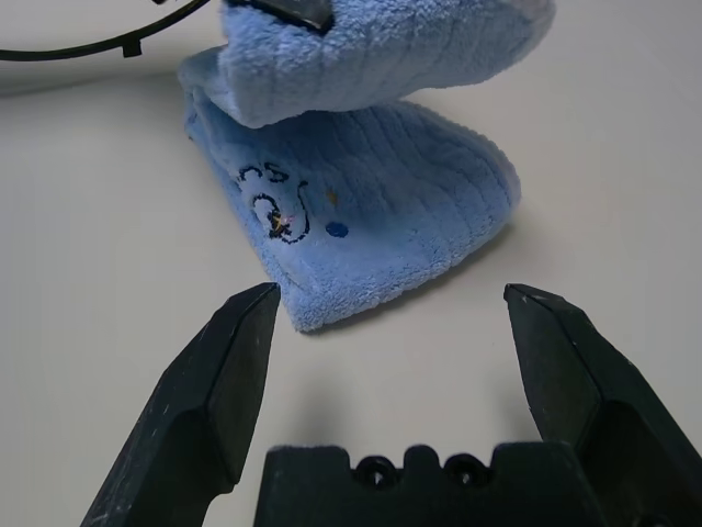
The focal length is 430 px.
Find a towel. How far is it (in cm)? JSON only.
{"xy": [357, 205], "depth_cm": 19.4}
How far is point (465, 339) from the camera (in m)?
0.182
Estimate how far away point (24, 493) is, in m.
0.133
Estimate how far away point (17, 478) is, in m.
0.136
